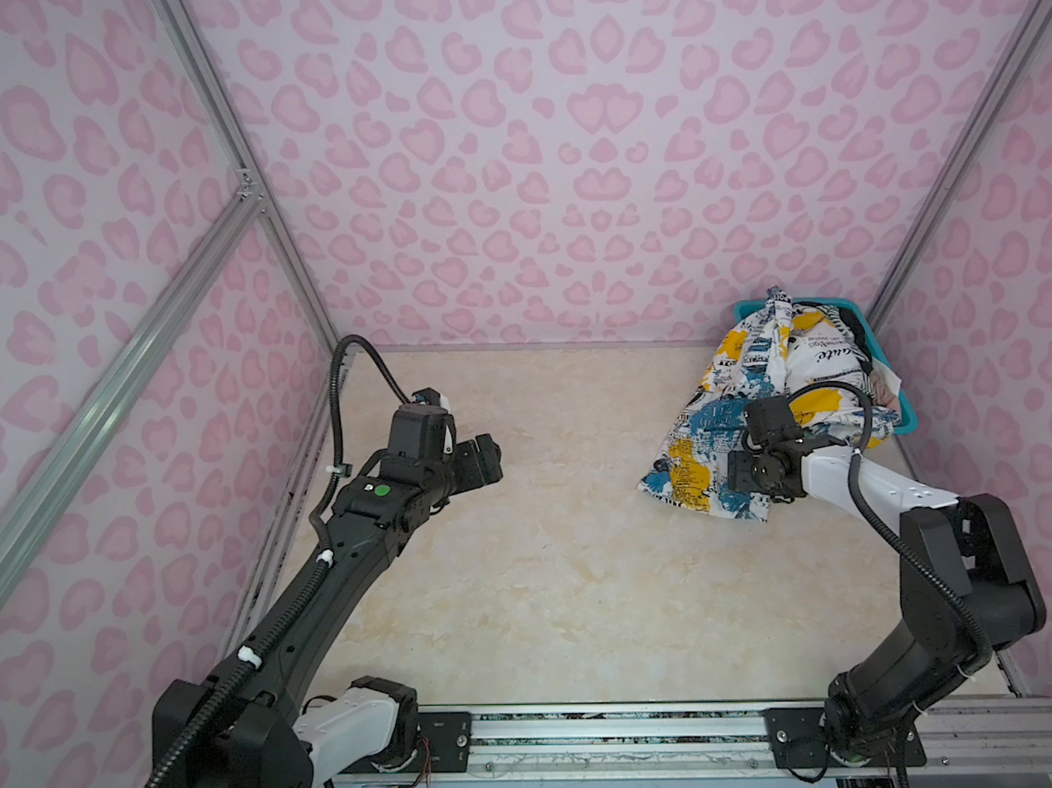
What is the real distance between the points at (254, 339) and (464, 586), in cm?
57.5
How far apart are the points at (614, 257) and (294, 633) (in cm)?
85.6
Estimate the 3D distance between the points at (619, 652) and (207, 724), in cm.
57.7
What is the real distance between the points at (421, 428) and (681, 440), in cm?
57.5
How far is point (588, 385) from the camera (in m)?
1.168
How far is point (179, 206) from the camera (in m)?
0.797
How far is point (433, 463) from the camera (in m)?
0.638
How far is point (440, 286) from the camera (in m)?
1.145
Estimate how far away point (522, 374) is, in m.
1.193
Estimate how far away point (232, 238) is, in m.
0.851
